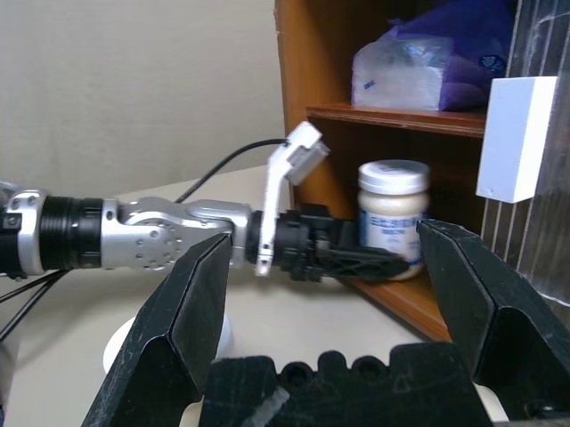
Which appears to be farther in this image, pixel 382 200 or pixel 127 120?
pixel 127 120

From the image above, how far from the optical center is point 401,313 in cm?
27.0

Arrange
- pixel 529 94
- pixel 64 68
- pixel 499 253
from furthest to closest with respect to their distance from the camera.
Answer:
pixel 64 68 > pixel 499 253 > pixel 529 94

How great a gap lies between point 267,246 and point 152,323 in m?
0.207

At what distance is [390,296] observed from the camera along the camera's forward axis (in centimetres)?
27.9

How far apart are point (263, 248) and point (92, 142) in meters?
0.775

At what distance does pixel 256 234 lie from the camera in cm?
28.2

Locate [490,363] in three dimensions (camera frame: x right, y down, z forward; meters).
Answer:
(0.043, 0.031, 0.071)

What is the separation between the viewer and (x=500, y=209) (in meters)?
0.197

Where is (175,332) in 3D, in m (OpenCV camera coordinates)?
(-0.020, 0.024, 0.068)

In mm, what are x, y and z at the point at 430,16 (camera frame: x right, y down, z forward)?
(115, -150, 263)

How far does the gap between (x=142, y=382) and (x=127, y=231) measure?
212mm

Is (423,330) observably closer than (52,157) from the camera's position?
Yes

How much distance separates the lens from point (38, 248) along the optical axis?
239 mm

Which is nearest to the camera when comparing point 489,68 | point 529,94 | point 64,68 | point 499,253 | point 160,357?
point 160,357

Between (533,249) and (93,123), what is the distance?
0.930 m

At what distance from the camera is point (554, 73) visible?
0.157m

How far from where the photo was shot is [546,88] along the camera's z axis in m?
0.154

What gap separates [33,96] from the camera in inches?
30.82

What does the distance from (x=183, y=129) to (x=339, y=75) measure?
699 millimetres

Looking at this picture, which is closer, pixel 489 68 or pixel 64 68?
pixel 489 68

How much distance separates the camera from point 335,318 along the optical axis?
0.289m

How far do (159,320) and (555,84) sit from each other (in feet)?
0.624
